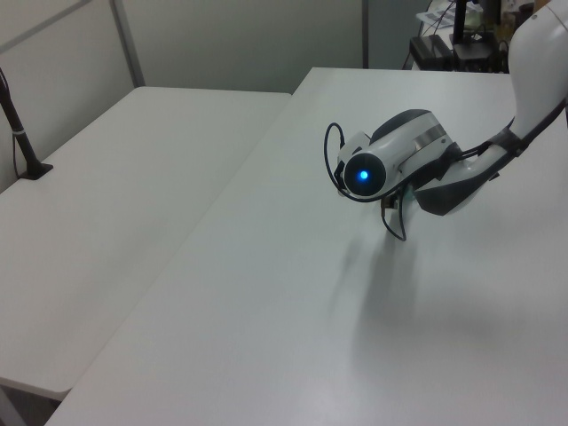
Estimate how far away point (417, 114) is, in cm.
85.4
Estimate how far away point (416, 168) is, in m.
0.85
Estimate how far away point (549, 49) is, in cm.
73.8
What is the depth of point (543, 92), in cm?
76.1
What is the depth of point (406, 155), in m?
0.85
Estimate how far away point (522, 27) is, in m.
0.77
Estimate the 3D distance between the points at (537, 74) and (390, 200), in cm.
39.9
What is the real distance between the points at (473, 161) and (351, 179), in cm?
19.0
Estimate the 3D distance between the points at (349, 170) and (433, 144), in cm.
13.6
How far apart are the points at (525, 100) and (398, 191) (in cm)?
28.1
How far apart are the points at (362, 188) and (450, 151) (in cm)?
14.8
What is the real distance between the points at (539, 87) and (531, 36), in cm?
7.0
